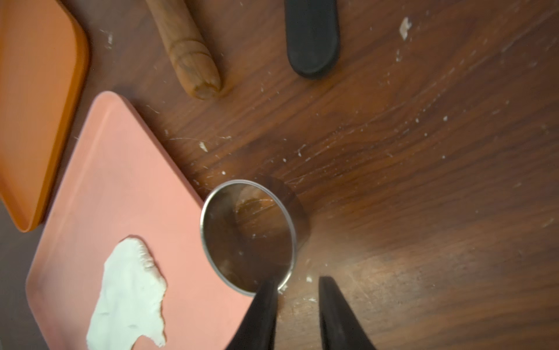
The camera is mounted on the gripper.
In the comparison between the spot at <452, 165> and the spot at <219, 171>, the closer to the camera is the spot at <452, 165>.
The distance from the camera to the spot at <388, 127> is 122 millimetres.
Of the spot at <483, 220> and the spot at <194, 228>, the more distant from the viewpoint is the spot at <194, 228>.
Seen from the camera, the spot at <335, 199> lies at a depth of 136 millimetres.
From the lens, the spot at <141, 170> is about 202 millimetres away.
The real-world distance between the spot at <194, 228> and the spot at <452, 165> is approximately 200 millimetres.
